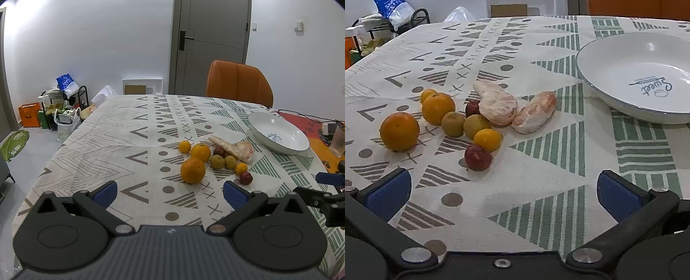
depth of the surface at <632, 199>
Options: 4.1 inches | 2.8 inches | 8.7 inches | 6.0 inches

4.1 inches

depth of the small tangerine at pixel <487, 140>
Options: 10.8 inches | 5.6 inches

10.8 inches

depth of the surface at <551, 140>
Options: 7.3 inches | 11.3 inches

11.3 inches

